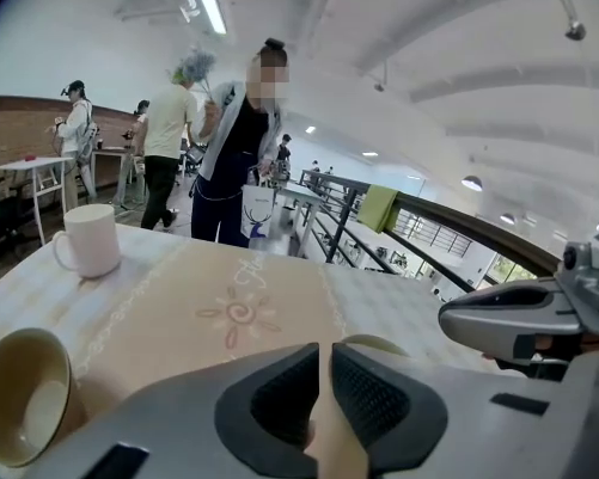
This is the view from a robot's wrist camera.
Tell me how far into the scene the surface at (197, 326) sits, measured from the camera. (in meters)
0.19
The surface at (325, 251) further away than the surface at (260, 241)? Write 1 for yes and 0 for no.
0
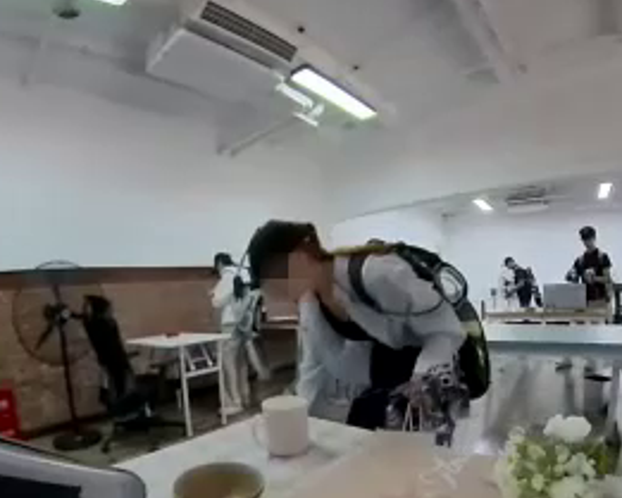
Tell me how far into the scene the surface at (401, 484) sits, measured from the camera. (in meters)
0.43
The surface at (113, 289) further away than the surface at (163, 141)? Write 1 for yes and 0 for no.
0
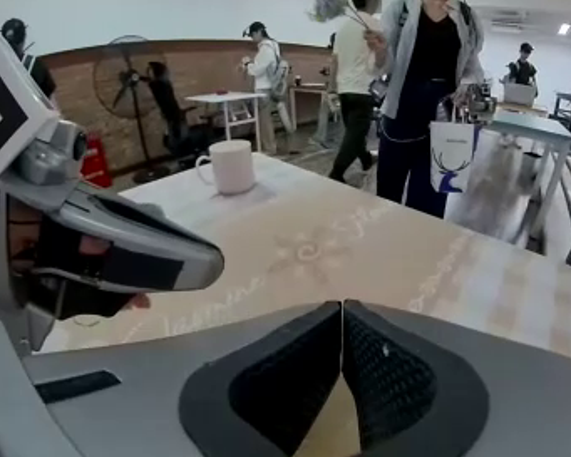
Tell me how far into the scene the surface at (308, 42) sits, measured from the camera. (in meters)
3.15
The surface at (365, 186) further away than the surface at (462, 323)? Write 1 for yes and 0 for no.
1
